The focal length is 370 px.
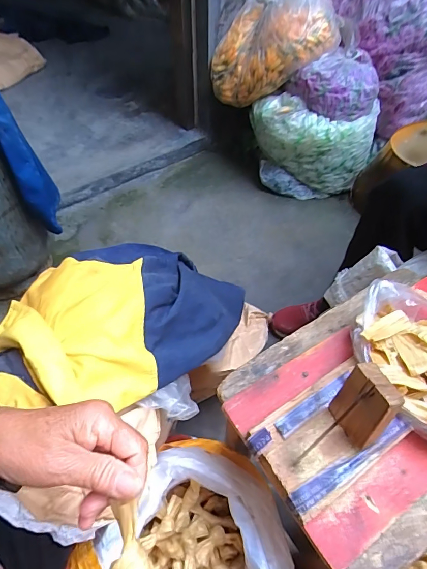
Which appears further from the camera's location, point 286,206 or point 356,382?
point 286,206

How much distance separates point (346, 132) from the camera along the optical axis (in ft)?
3.811

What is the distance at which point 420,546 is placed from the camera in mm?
317

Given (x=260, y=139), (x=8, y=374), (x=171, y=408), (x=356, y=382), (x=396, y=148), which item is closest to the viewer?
(x=356, y=382)

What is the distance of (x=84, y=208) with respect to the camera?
125.3 cm

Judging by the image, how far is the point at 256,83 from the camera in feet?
3.935

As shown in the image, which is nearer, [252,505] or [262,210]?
[252,505]

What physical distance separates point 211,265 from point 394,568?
86.0 cm

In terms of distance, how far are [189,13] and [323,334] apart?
1.449 m

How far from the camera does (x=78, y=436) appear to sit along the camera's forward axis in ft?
0.838

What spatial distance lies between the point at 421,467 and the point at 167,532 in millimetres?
314

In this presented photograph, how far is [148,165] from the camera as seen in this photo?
1364 mm

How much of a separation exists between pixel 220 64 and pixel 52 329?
3.773 feet

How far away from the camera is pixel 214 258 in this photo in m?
1.116

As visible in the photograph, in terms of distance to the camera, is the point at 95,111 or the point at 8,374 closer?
the point at 8,374

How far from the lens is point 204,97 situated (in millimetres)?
1408

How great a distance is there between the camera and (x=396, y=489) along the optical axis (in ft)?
1.104

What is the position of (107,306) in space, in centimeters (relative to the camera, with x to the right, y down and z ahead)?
(-13.8, 2.8, 47.3)

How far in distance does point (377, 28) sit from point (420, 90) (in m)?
0.252

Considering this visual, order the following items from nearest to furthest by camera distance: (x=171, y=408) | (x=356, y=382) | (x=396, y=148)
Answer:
(x=356, y=382) < (x=171, y=408) < (x=396, y=148)

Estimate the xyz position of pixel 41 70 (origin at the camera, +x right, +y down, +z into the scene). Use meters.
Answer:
(-0.828, -1.034, 1.764)

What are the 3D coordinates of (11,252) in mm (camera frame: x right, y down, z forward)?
(-482, -76, 874)

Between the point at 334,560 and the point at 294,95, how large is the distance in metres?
1.203
